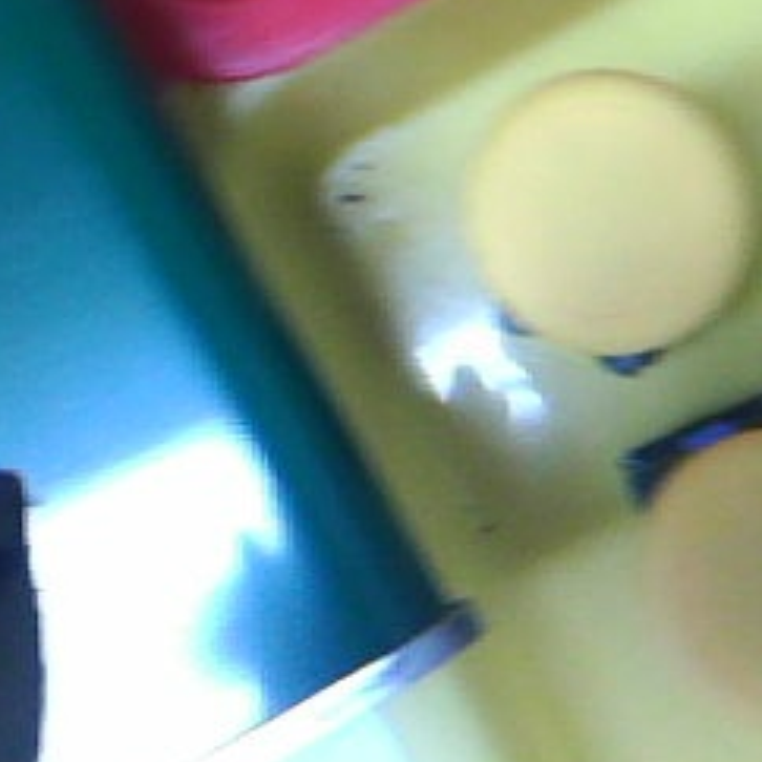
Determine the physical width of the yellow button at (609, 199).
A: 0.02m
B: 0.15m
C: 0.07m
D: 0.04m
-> D
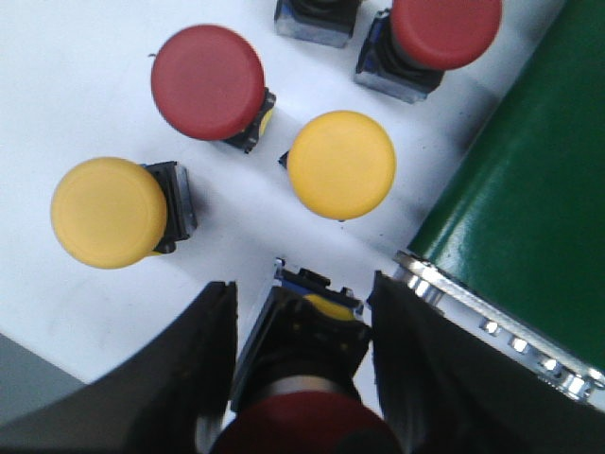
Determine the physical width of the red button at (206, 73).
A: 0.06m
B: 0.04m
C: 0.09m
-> B
